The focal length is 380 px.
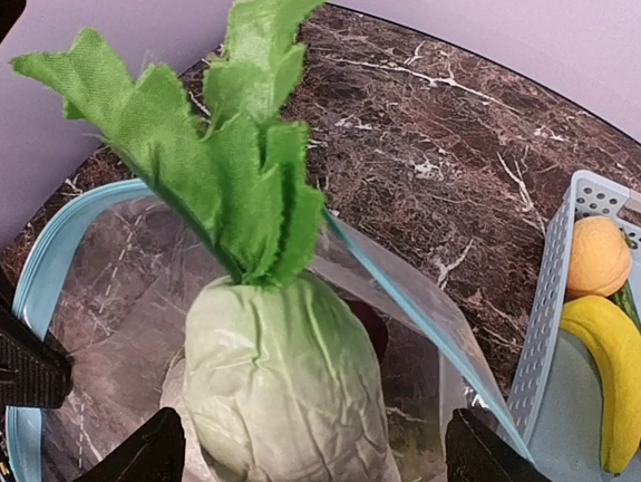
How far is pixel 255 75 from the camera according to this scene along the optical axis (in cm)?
7.1

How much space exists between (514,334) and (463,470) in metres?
0.271

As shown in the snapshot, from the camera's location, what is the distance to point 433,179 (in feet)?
1.291

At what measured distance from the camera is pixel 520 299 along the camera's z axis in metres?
0.324

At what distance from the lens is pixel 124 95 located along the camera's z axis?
62 millimetres

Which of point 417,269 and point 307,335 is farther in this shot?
point 417,269

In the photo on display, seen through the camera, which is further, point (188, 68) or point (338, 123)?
point (188, 68)

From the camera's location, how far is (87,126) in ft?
1.502

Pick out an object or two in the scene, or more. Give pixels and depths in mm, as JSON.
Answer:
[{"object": "pale green vegetable", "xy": [280, 393], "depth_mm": 72}, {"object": "light blue basket", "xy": [547, 293], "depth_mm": 276}, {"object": "banana", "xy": [609, 366], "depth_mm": 244}]

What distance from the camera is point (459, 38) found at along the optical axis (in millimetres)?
517

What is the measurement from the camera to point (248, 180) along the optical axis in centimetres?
7.1

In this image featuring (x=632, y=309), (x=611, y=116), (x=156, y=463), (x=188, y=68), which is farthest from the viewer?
(x=188, y=68)

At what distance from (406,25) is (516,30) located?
195 millimetres

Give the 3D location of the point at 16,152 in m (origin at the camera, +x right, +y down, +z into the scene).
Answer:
(-0.408, -0.118, 0.390)

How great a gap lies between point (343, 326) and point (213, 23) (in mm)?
630

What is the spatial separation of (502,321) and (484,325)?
1.8 cm

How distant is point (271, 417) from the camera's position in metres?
0.071

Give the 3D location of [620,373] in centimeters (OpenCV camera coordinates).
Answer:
(23.8, 10.5, 22.6)
